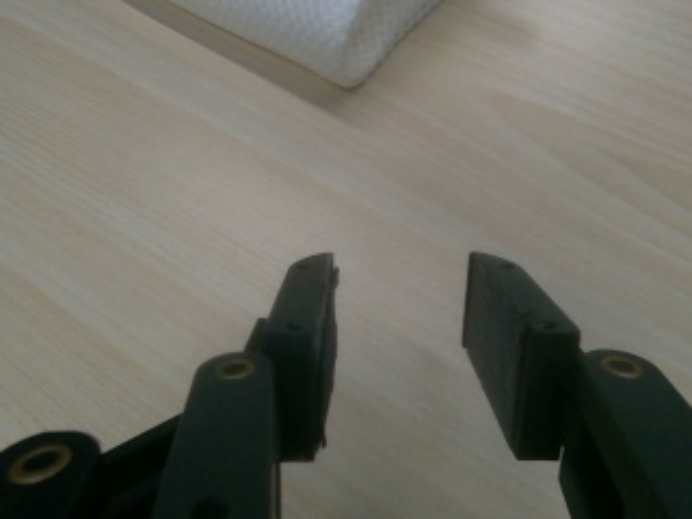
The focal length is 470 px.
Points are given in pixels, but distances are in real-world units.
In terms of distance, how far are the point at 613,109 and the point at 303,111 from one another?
117 mm

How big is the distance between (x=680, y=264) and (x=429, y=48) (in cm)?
12.1

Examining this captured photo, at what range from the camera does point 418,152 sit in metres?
0.169

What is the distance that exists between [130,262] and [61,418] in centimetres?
4.9

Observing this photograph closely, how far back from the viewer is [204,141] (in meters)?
0.170

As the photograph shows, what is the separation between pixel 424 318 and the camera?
147 mm

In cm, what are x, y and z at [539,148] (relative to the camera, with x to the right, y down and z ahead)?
(7.1, -4.1, 16.9)

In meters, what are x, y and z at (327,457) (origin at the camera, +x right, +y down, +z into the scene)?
(-0.005, 0.056, 0.133)

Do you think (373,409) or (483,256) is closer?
(483,256)

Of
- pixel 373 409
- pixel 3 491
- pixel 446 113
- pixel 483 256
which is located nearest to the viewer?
pixel 3 491

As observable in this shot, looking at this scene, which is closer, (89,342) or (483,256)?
(483,256)

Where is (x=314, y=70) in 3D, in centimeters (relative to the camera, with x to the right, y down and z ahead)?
(-1.2, -7.2, 17.9)

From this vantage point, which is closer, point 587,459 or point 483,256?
point 587,459

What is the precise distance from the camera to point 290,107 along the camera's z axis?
172 millimetres

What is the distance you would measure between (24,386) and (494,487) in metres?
0.139

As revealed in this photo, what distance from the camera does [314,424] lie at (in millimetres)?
71

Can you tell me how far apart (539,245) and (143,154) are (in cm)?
14.1

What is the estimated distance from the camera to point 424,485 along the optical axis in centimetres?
12.9

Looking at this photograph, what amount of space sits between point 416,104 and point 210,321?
0.354 ft

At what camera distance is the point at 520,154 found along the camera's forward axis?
0.168 meters

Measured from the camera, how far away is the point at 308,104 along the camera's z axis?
17.2cm

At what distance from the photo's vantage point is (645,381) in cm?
6.3

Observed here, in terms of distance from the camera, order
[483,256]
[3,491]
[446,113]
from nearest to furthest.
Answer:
[3,491]
[483,256]
[446,113]
